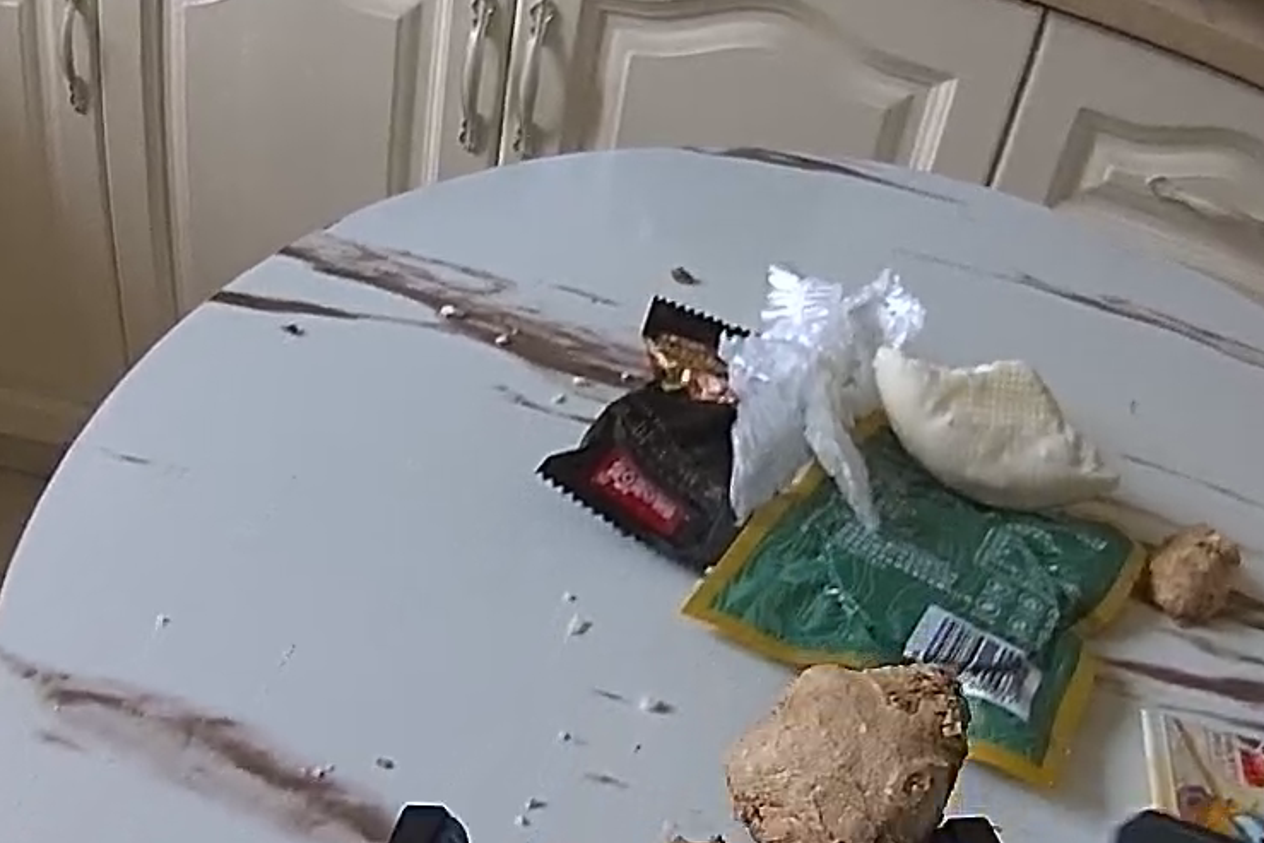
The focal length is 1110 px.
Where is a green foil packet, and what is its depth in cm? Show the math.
Location: (987, 594)
Opposite edges: (752, 517), (1092, 663)
Span in pixels = sqrt((1092 - 752)^2 + (663 - 517)^2) = 370 px
True span ≈ 10.7 cm
Depth = focal length * true span / span in pixels = 1110 * 10.7 / 370 = 32.1 cm
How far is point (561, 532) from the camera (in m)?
0.305
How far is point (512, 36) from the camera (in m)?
0.880
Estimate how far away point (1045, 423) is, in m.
0.342
